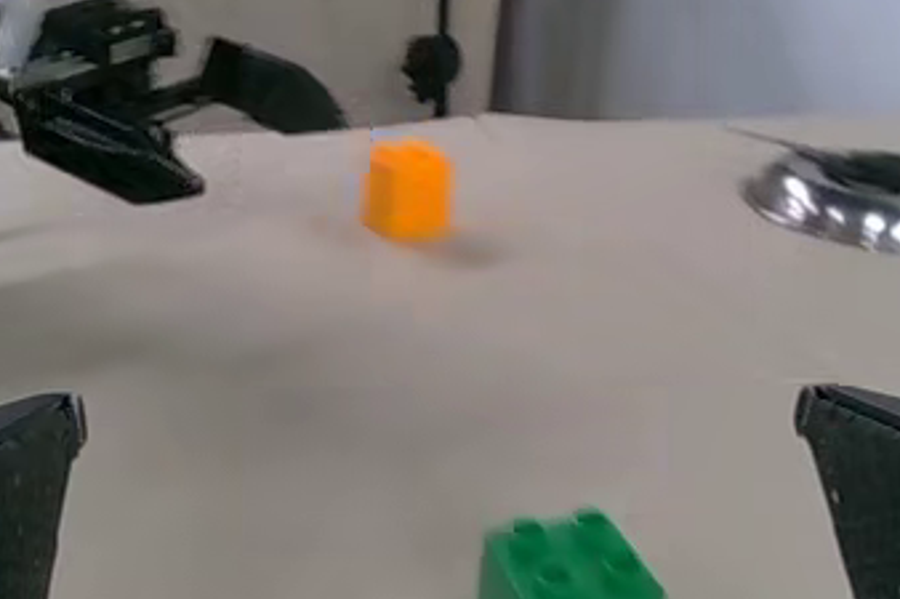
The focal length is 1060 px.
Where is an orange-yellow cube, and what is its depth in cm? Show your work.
Pixel: (408, 182)
Opposite edges: (407, 142), (407, 240)
Apparent span = 240 − 142 = 98 px
True span ≈ 4.8 cm
Distance = focal length × true span ÷ apparent span = 1060 × 4.8 ÷ 98 = 51.9 cm
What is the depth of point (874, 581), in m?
0.09
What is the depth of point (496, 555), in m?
0.24
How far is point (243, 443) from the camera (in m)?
0.34
